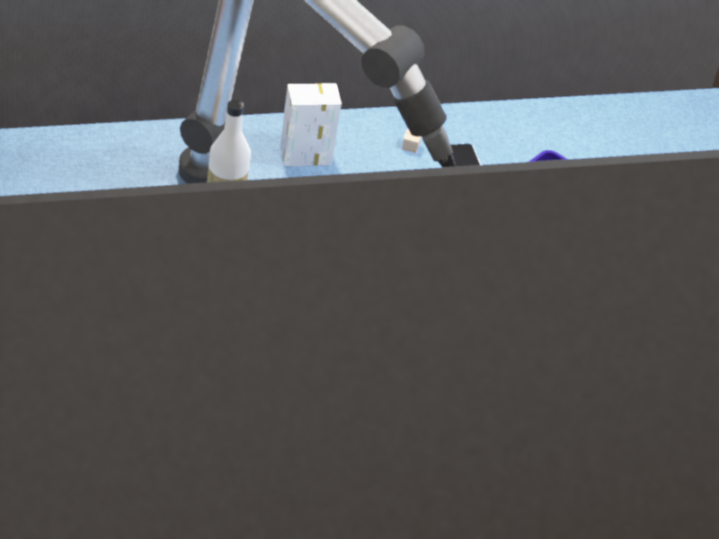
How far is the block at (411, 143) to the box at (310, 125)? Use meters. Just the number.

0.24

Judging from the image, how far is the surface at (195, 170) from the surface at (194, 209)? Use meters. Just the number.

0.76

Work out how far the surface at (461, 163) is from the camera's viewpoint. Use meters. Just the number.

4.26

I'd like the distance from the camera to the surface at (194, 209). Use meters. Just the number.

3.36

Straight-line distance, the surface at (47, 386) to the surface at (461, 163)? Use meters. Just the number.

1.10

